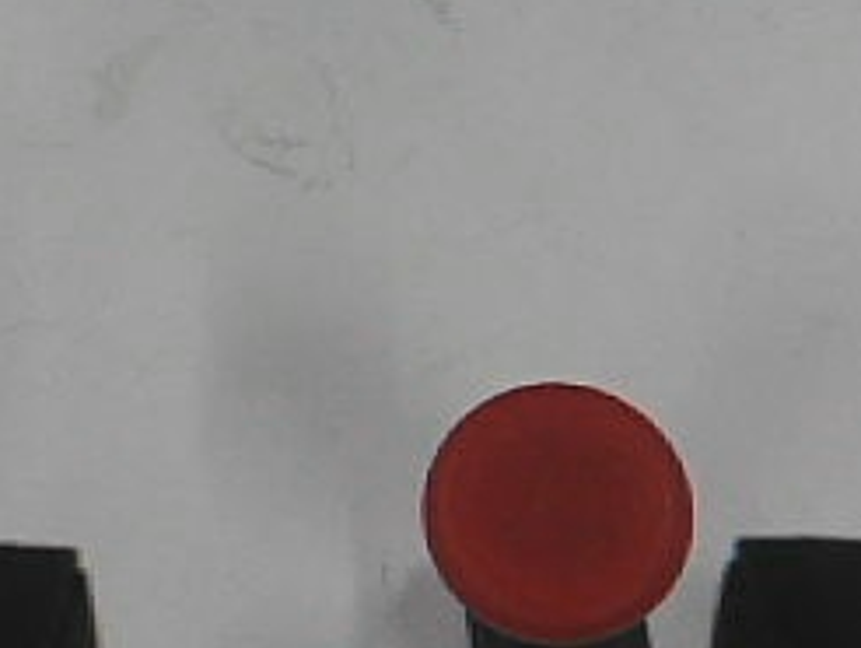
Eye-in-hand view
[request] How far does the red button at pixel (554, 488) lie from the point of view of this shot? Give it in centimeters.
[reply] Roughly 24.4 centimeters.
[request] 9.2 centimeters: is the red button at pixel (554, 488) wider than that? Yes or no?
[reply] No.
